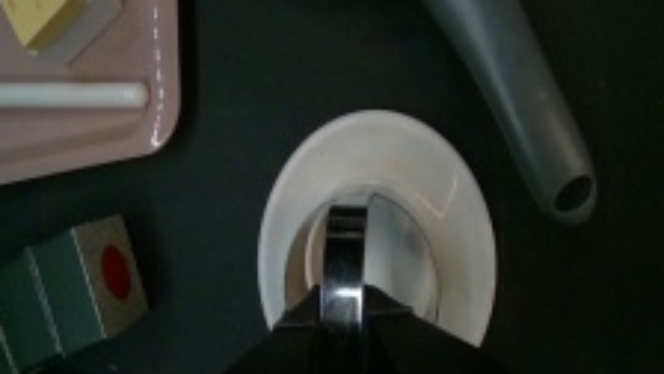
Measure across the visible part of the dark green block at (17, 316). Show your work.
Real span: about 1.8 cm
Opposite edges: (2, 322), (42, 309)
Apparent span = sqrt((42 - 2)^2 + (322 - 309)^2) = 42 px
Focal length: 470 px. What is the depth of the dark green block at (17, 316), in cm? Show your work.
Depth = focal length * real span / apparent span = 470 * 1.8 / 42 = 20.1 cm
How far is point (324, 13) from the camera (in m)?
0.200
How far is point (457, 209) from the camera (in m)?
0.192
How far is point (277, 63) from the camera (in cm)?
20.6
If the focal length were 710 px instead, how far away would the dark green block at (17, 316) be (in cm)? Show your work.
Depth = focal length * real span / apparent span = 710 * 1.8 / 42 = 30.4 cm
